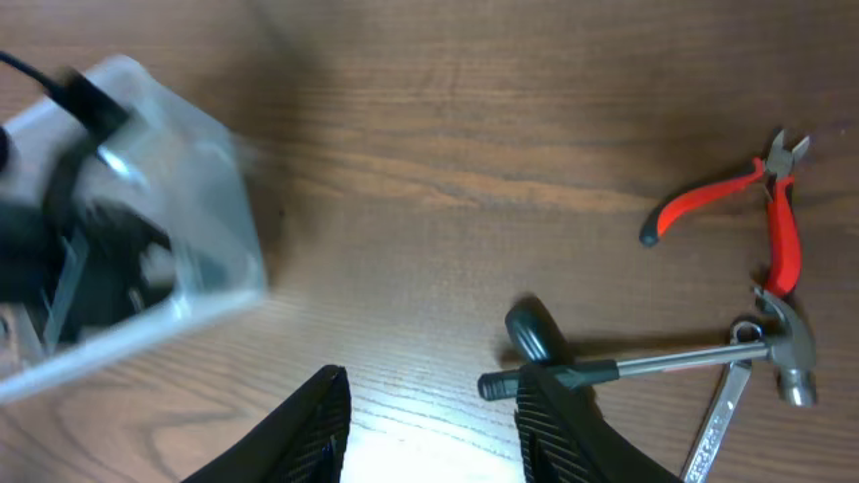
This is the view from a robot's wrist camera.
offset from gripper axis to the pliers = right 20.5 cm, up 0.2 cm
fingertip approach distance the wrench at (746,330) = 14.0 cm
end effector lateral offset to the hammer = right 19.6 cm
